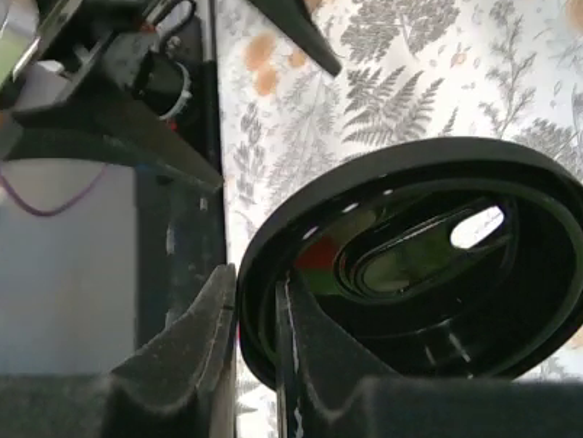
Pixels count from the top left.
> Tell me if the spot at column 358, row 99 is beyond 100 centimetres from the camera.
No.
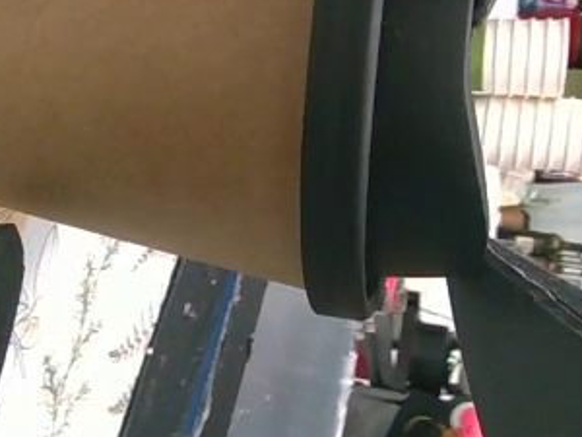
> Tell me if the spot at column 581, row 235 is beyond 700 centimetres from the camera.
No.
